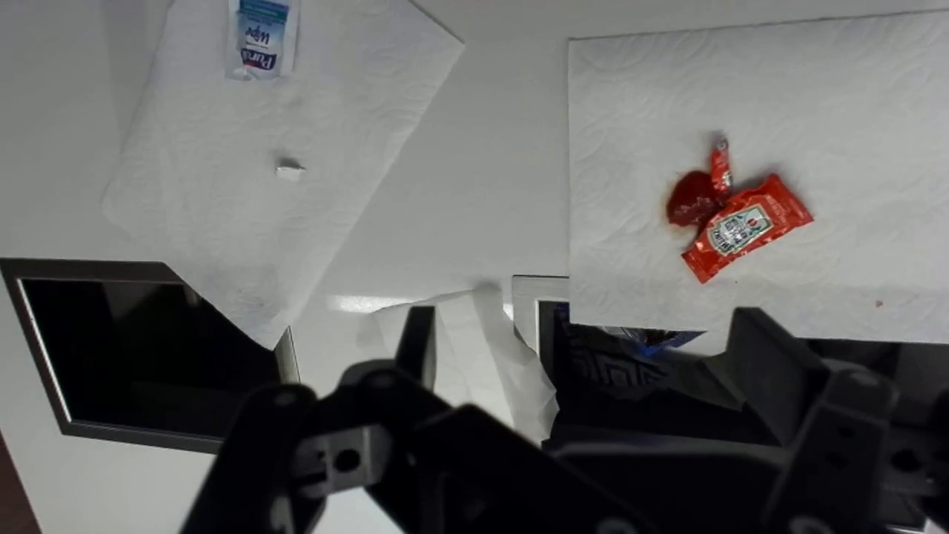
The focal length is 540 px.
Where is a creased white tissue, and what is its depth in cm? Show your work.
Position in the image: (245, 228)
Edge pixels: (154, 59), (371, 195)
Size in the image = sqrt((371 - 154)^2 + (195 - 59)^2) = 256 px
True size: about 18.3 cm
Depth = focal length * true size / size in the image = 540 * 18.3 / 256 = 38.6 cm
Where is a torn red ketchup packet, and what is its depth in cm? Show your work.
Position in the image: (762, 212)
Edge pixels: (727, 201), (754, 249)
Size in the image = sqrt((754 - 727)^2 + (249 - 201)^2) = 55 px
True size: about 3.4 cm
Depth = focal length * true size / size in the image = 540 * 3.4 / 55 = 33.4 cm
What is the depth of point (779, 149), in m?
0.304
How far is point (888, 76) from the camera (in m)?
0.280
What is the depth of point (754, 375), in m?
0.144
